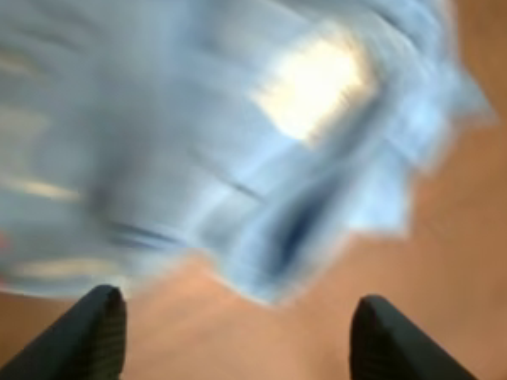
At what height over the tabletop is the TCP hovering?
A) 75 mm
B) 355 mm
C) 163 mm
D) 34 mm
C)
